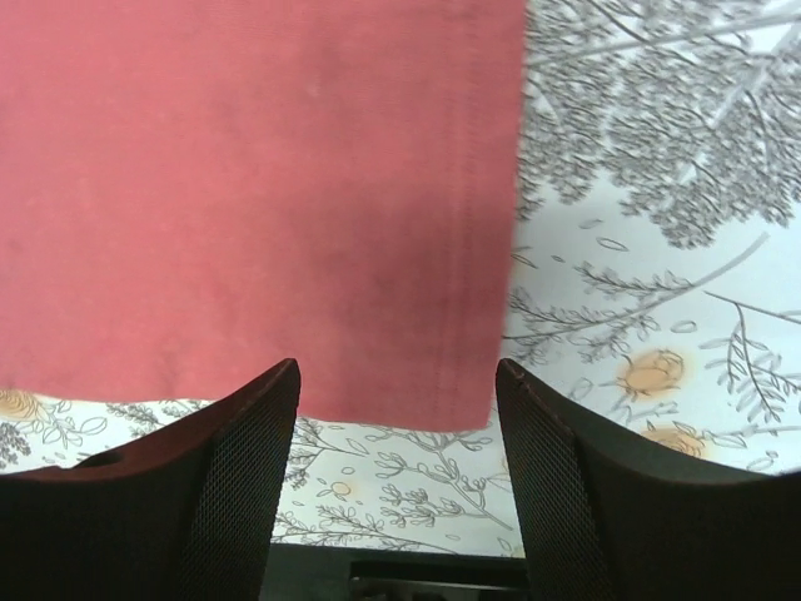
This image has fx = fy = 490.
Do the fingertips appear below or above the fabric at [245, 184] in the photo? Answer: below
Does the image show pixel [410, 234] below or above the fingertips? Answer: above
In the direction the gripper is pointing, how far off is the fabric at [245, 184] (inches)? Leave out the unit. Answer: 2.0
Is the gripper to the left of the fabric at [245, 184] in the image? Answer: no
